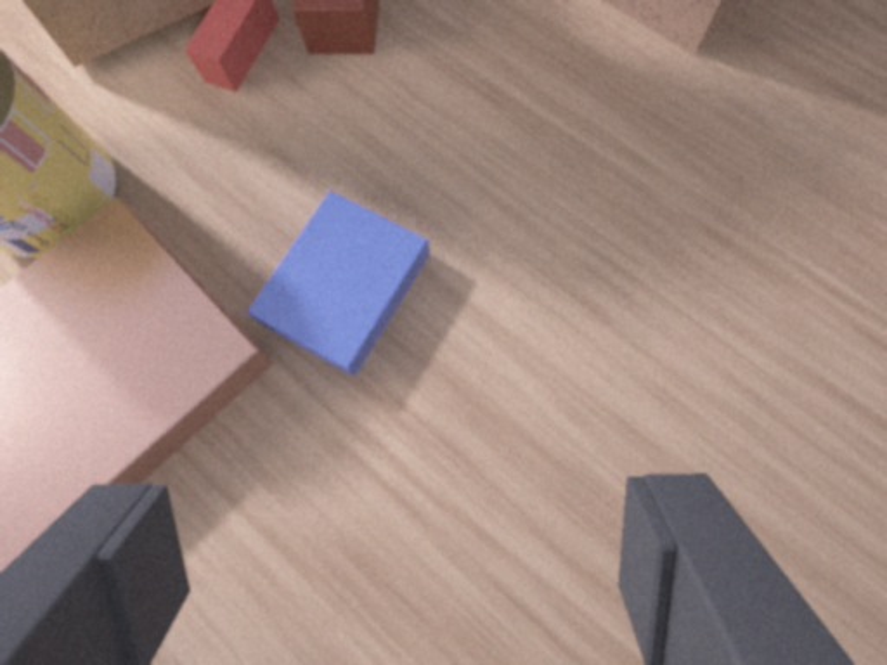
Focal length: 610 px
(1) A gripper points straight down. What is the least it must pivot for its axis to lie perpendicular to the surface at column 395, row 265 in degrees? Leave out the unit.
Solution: 0
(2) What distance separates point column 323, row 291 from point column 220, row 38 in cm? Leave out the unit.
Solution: 15.4
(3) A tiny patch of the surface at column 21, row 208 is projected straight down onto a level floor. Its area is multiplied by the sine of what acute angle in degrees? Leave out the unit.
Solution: 0
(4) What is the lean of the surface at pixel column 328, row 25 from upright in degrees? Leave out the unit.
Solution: 0
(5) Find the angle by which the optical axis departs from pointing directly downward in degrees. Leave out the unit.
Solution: 17
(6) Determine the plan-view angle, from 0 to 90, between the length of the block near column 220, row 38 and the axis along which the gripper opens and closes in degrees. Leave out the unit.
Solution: 66
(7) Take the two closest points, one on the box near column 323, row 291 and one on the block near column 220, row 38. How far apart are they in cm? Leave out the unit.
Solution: 9.5
